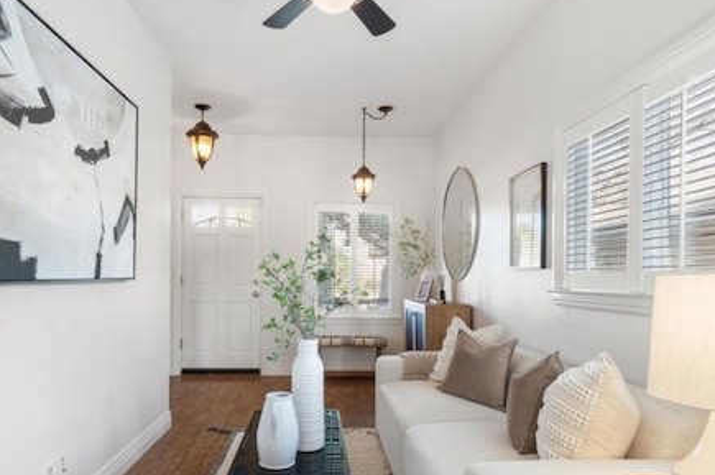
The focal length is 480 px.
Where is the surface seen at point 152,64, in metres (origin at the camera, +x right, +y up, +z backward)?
(-1.42, 1.17, -3.36)

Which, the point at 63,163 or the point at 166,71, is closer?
the point at 63,163

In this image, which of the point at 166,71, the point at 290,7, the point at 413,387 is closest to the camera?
the point at 290,7

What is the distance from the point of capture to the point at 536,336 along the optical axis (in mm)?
2998

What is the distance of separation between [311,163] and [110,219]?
328cm

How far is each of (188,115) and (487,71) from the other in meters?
2.95

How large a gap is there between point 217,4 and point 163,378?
2589mm

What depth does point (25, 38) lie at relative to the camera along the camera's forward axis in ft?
6.23

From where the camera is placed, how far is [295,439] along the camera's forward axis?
198 centimetres

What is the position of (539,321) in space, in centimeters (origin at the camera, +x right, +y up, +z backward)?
(112, -52, -297)

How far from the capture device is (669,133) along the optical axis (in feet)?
6.49

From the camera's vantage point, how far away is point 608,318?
2259mm

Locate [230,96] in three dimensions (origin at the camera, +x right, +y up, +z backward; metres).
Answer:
(-1.16, 1.27, -4.44)

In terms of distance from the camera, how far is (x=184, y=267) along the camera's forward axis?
5550 mm

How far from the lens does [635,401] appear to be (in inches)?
68.4

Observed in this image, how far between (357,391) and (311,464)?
9.41 feet

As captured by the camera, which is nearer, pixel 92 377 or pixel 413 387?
pixel 92 377

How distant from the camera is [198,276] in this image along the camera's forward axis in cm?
555

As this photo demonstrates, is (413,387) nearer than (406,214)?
Yes

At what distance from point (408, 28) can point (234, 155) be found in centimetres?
300

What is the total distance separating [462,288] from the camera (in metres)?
4.61

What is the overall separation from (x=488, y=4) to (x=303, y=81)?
1678 millimetres

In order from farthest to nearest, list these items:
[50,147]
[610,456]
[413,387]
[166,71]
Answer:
[166,71] > [413,387] > [50,147] > [610,456]
